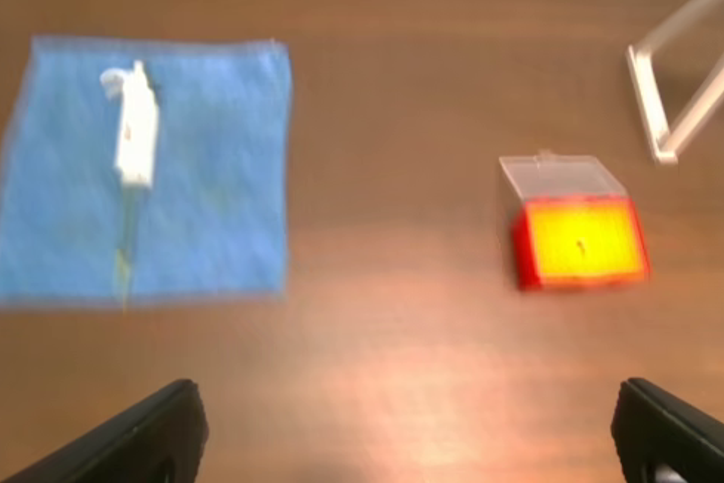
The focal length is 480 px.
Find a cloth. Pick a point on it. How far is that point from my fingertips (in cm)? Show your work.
Where the fingertips would meet: at (399, 410), depth ≈ 9.6 cm
Cloth: at (210, 209), depth ≈ 52.4 cm
Ahead = object depth - fingertip depth = 52.4 - 9.6 = 42.8 cm
Right of the fingertips ≈ -20.4 cm
Down from the fingertips ≈ -6.1 cm
Total distance = sqrt(ahead^2 + right^2 + down^2) = sqrt(42.8^2 + (-20.4)^2 + (-6.1)^2) = 47.8 cm
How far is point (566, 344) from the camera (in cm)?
52.4
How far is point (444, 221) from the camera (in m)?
0.556
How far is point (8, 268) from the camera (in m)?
0.477
